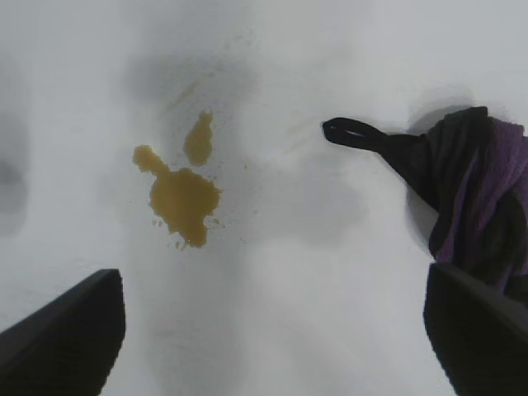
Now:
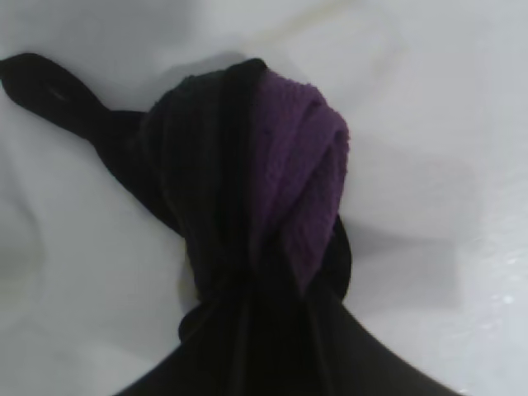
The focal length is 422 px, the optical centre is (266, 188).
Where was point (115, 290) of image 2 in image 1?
[116, 246]
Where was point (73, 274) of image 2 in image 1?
[100, 243]
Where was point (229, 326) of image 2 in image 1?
on the gripper
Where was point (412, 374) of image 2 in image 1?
on the gripper
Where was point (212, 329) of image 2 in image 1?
on the gripper
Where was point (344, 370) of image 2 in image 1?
on the gripper
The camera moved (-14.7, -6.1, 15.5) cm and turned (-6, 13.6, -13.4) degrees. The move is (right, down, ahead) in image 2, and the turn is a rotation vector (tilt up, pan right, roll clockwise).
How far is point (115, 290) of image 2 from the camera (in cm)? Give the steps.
Match in image 1: (116, 246)
Lens distortion: small
With the camera's turn undone = (116, 246) rotated by (6, -13.6, 13.4) degrees = (-14, 153)
Disparity in y = 153 - 290 = -137 px
Pixels from centre = 153 - 188 = -35 px
Depth = (focal length × move down - pixels from centre × move ahead) / disparity = (422 × (-6.1) - (-35) × 15.5) / (-137) = (-2574.2 - (-542.5)) / (-137) = -2031.7 / (-137) = 14.8 cm
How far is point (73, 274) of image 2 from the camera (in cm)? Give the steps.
Match in image 1: (100, 243)
Lens distortion: small
With the camera's turn undone = (100, 243) rotated by (6, -13.6, 13.4) degrees = (-33, 145)
Disparity in y = 145 - 274 = -129 px
Pixels from centre = 145 - 188 = -43 px
Depth = (focal length × move down - pixels from centre × move ahead) / disparity = (422 × (-6.1) - (-43) × 15.5) / (-129) = (-2574.2 - (-666.5)) / (-129) = -1907.7 / (-129) = 14.8 cm
